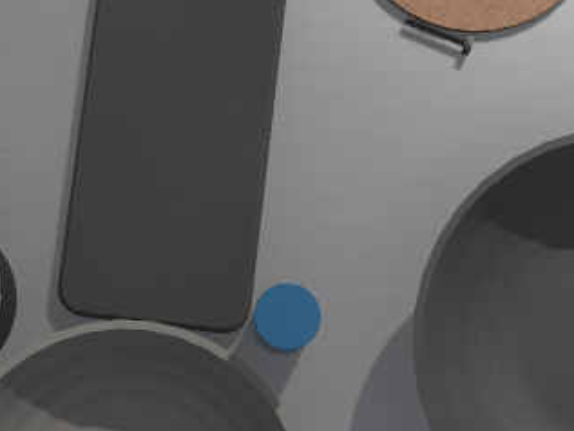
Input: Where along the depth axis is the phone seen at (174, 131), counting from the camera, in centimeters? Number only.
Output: 53.9
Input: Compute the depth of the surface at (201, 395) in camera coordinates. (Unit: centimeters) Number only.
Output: 52.5
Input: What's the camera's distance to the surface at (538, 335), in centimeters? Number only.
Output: 54.0
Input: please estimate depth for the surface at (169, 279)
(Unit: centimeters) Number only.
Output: 53.3
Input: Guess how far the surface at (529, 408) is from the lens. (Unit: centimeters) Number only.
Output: 53.7
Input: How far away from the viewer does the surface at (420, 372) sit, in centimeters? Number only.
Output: 50.3
